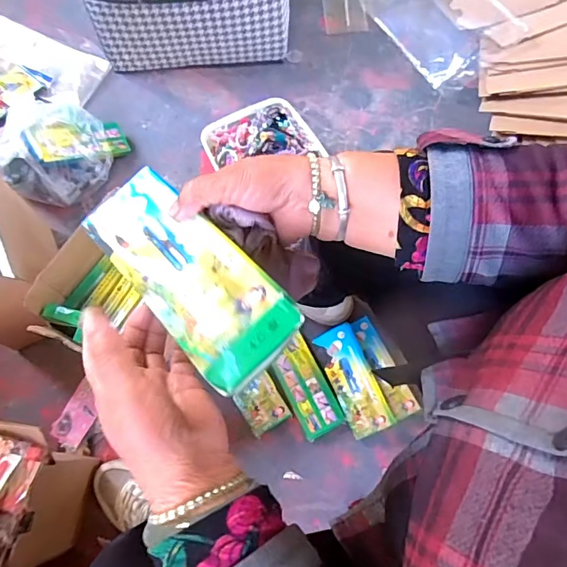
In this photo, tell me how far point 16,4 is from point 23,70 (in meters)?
0.225

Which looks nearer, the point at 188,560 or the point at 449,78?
the point at 188,560

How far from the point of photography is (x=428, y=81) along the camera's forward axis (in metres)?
1.057

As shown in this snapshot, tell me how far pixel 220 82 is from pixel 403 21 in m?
0.472

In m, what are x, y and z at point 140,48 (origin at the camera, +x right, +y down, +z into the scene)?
(-0.321, -0.527, 1.021)

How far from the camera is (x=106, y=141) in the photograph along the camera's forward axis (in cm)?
95.4

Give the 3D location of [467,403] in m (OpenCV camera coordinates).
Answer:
(0.107, 0.070, 0.265)

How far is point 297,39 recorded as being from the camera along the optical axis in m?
1.111

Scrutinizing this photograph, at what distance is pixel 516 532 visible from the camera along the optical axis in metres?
0.198

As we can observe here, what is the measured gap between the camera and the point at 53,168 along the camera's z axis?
89.3 centimetres

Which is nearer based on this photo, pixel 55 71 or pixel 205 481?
pixel 205 481

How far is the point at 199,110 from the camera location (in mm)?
1035

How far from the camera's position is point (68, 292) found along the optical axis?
70.6 cm

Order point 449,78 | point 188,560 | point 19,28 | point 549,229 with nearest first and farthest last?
point 188,560, point 549,229, point 449,78, point 19,28

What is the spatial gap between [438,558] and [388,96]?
1006 millimetres

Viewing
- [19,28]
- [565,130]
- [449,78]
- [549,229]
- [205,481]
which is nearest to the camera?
[205,481]

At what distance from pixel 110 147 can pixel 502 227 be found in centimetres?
85.8

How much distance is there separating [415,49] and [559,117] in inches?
14.62

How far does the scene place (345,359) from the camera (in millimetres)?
776

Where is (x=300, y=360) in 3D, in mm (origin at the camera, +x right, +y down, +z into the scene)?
(29, 133, 788)

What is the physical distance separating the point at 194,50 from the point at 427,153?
88.7 cm

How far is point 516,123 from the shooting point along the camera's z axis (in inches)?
36.71

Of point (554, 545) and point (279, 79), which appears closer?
point (554, 545)
